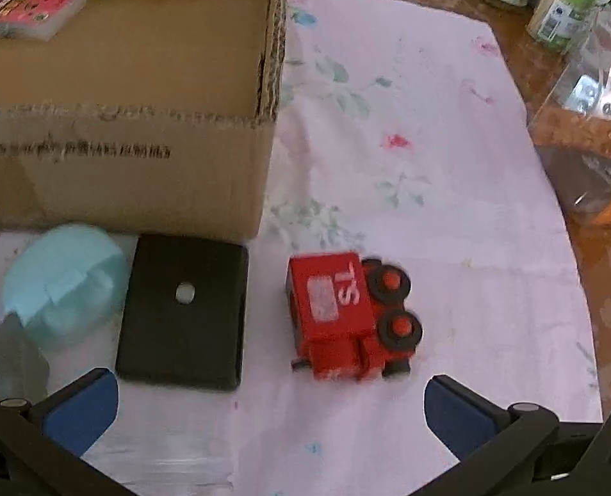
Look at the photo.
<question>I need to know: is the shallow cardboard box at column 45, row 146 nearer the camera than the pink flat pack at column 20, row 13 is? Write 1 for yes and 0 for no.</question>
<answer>1</answer>
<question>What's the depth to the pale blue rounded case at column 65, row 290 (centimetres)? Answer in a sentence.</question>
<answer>The depth is 17.0 centimeters.</answer>
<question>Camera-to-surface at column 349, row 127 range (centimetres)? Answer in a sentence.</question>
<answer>It's about 27.4 centimeters away.</answer>
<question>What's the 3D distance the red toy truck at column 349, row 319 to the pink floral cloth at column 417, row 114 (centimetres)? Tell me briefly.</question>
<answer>Looks like 16.8 centimeters.</answer>
